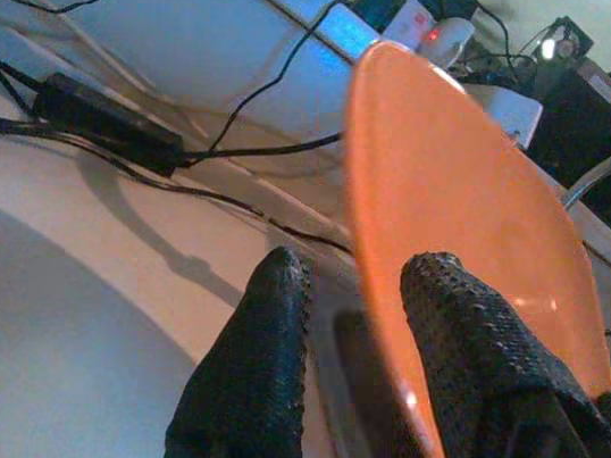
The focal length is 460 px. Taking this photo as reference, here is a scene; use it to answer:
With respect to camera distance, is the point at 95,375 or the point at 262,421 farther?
the point at 95,375

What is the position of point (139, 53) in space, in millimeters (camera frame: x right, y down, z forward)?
(-166, -175, 466)

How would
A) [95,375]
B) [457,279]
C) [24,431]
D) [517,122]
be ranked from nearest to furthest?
[457,279] < [24,431] < [95,375] < [517,122]

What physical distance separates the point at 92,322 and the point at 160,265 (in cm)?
9.1

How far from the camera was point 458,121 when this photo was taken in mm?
239

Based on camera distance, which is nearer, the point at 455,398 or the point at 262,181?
the point at 455,398

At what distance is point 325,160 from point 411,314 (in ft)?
1.531

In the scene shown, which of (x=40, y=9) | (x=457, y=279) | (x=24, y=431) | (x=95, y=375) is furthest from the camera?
(x=40, y=9)

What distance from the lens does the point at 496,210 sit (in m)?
0.257

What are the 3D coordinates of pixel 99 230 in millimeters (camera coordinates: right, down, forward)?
(-145, 1, 326)

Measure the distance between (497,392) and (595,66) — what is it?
2.452 ft

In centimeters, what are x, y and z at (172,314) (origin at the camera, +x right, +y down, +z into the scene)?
(-8.5, 5.5, 29.3)

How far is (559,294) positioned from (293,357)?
260 mm

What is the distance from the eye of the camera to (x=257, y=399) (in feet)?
0.198

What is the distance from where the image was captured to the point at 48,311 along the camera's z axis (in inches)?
9.23

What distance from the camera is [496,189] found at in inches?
10.24

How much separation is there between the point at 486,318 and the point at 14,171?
1.141 ft

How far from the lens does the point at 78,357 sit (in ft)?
0.726

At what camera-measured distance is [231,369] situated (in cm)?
6.5

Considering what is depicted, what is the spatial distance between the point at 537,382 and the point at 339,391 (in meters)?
0.288

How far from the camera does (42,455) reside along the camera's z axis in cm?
17.3

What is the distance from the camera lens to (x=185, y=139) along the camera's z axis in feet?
1.645

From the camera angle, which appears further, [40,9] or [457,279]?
[40,9]
